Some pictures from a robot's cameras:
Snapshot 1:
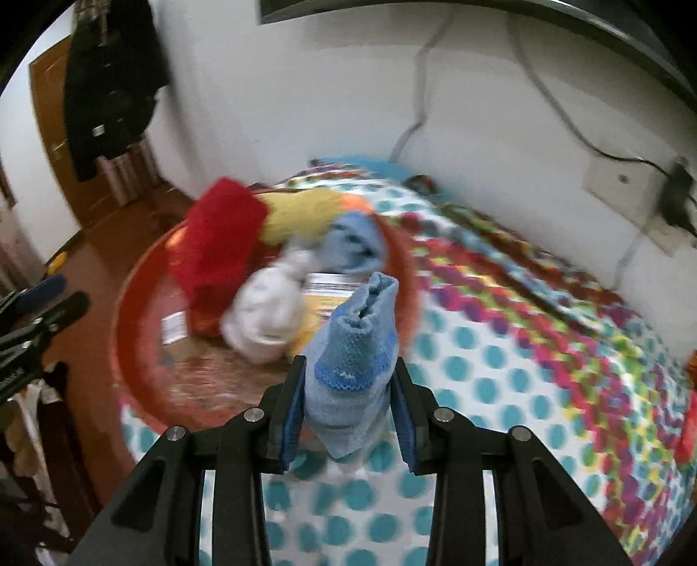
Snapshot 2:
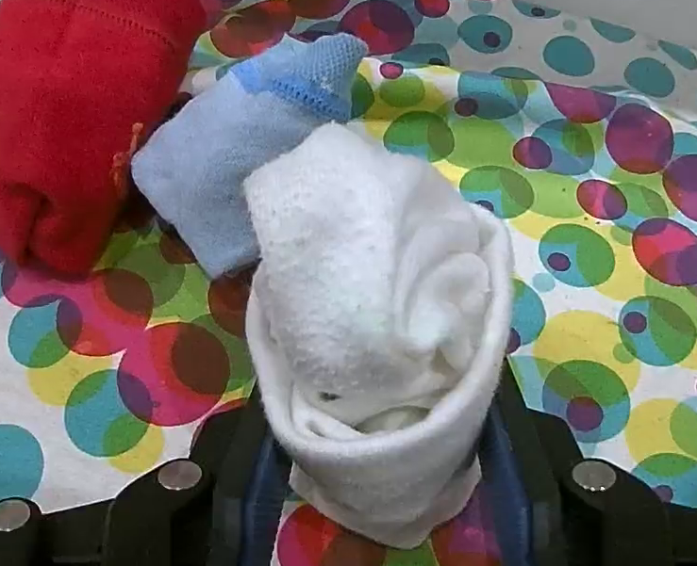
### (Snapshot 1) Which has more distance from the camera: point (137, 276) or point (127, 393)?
Measured from the camera, the farther of point (127, 393) and point (137, 276) is point (137, 276).

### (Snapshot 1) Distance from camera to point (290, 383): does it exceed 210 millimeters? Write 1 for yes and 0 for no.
0

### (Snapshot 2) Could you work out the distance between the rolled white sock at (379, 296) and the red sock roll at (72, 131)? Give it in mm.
The rolled white sock at (379, 296) and the red sock roll at (72, 131) are 110 millimeters apart.

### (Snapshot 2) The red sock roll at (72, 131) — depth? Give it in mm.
Measured from the camera, the red sock roll at (72, 131) is 142 millimeters away.

